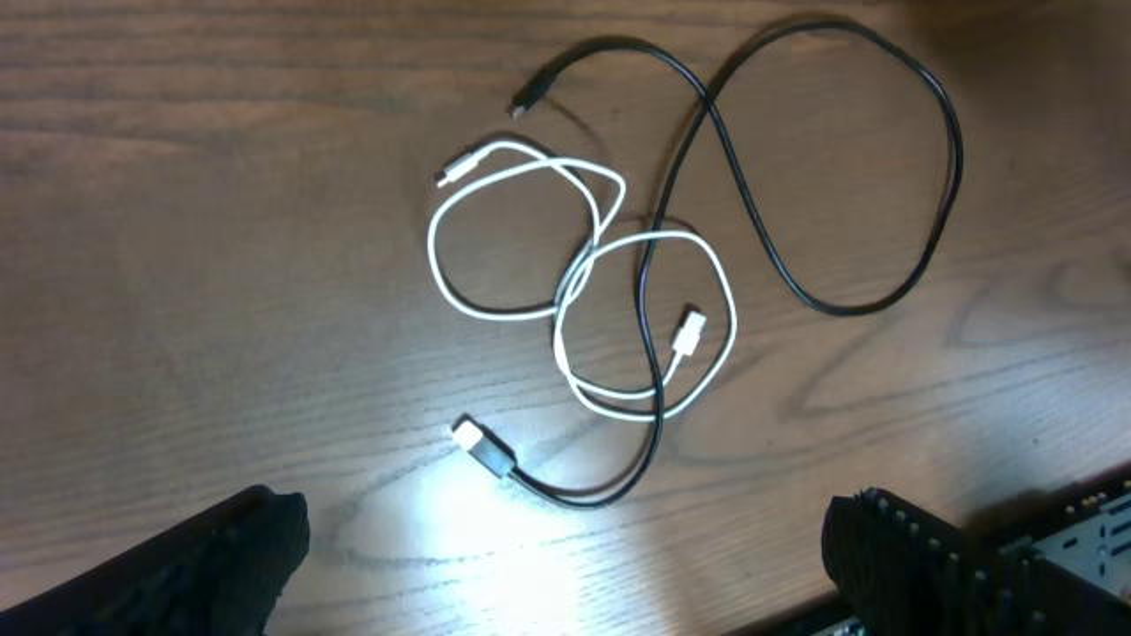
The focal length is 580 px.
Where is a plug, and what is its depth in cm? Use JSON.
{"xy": [684, 343], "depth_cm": 35.0}
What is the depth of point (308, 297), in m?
0.291
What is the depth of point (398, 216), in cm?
29.7
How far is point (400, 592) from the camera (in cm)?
33.0
